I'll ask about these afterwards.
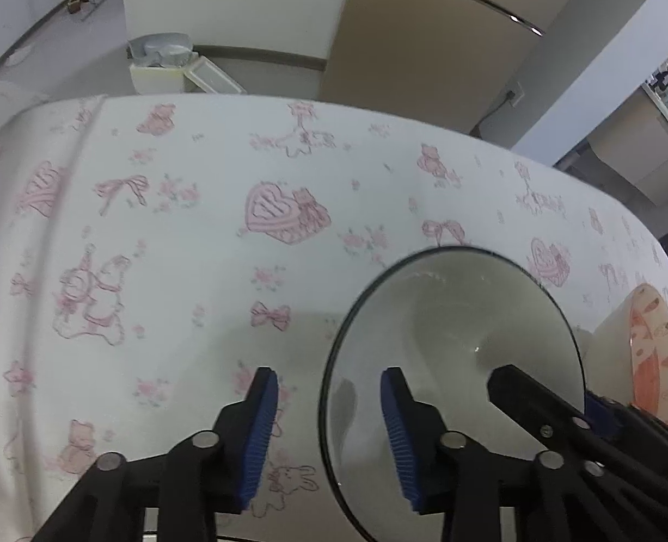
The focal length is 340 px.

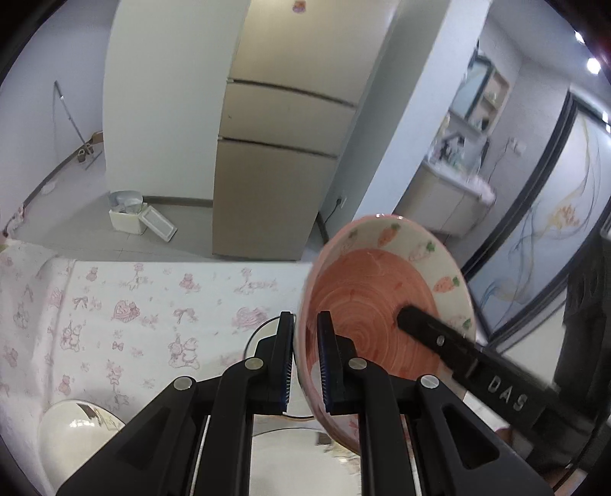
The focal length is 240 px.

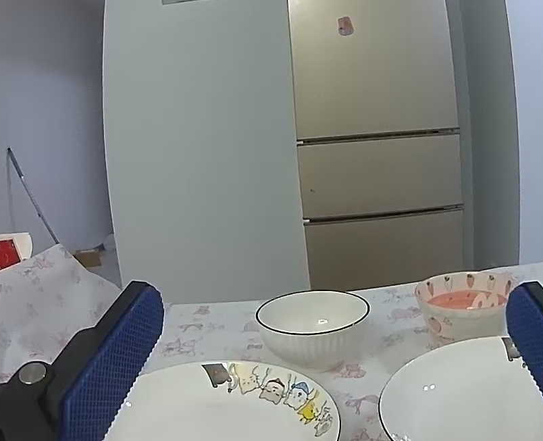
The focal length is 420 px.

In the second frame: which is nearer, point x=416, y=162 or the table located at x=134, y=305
The table located at x=134, y=305 is closer to the camera.
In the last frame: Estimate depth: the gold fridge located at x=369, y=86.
Looks like 48.0 inches.
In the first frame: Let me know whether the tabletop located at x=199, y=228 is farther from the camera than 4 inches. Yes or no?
yes
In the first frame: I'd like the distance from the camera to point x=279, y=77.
About 49.7 inches.
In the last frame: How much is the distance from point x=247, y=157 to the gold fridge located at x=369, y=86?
It comes to 29.4 inches.
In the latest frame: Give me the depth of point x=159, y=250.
Depth: 77.2 inches.
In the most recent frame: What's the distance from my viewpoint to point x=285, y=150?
Point x=285, y=150 sits about 71.1 inches away.
